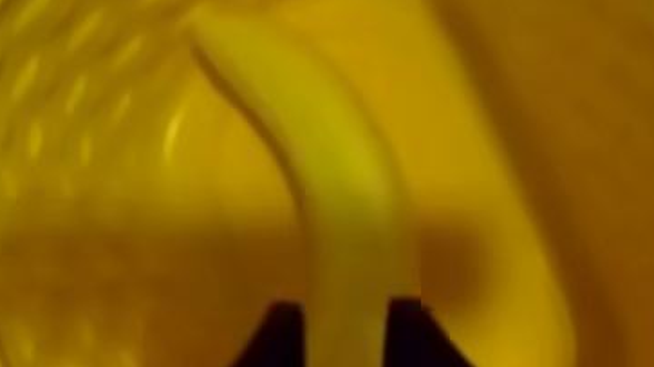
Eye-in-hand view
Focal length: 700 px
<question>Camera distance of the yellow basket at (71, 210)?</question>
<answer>208 mm</answer>
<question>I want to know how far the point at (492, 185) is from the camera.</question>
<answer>222 mm</answer>
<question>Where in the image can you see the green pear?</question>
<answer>not in the image</answer>
